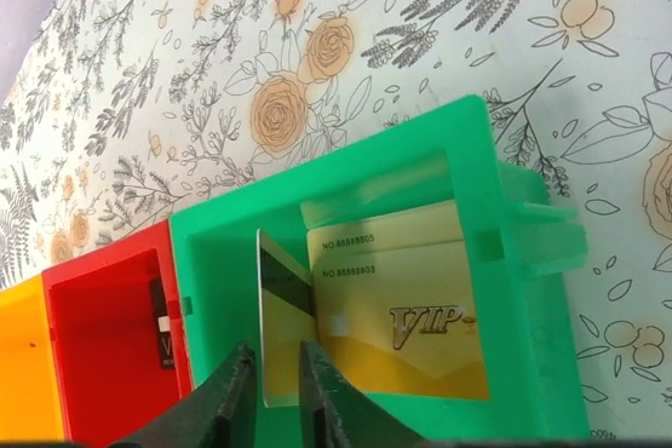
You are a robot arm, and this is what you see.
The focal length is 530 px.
Would someone who claims the green bin seen at column 536, row 390 lies left of the image centre be mistaken?
yes

Which way should the camera turn, right or left, for the green bin seen at column 536, row 390 to leave the frame before whatever is at the centre of the current view does?
left

If the gold card seen at column 403, row 305 and the striped card seen at column 282, row 305 are sorted by x with reverse=True, which ends up last, the gold card seen at column 403, row 305 or the striped card seen at column 282, row 305?
the striped card

If the striped card seen at column 282, row 305 were moved to the other side of the gold card seen at column 403, row 305, which way would it travel in the picture, left or right?
right

